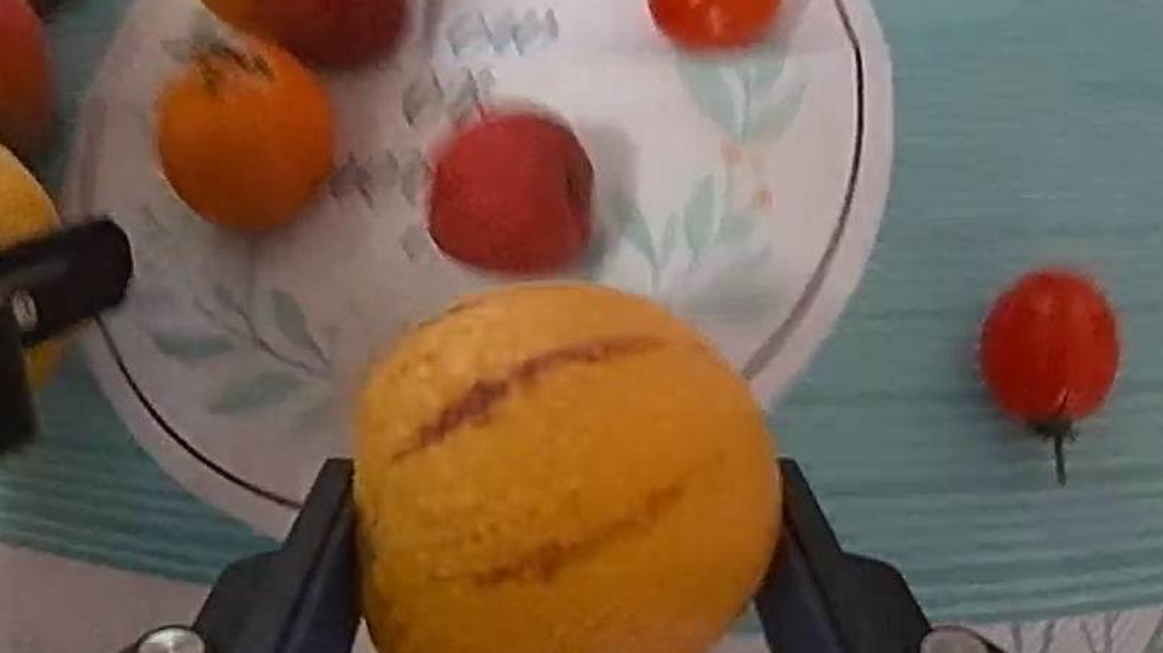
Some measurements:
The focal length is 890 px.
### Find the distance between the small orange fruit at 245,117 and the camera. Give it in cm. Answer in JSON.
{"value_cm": 16.8}

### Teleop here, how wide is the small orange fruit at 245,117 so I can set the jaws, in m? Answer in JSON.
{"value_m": 0.037}

